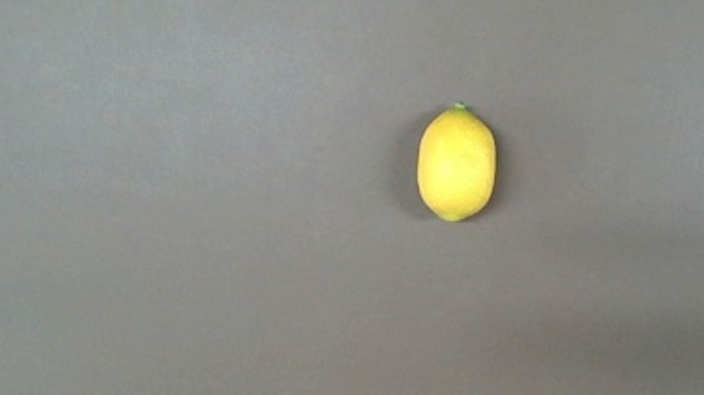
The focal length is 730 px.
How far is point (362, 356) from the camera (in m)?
0.634
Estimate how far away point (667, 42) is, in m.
0.599
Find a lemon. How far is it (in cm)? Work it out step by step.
Location: (455, 169)
Edge pixels: (456, 103), (456, 219)
Size in pixels = 219 − 103 = 116 px
True size ≈ 9.2 cm
Depth = focal length × true size / size in pixels = 730 × 9.2 / 116 = 57.9 cm
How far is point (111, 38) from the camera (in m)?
0.605
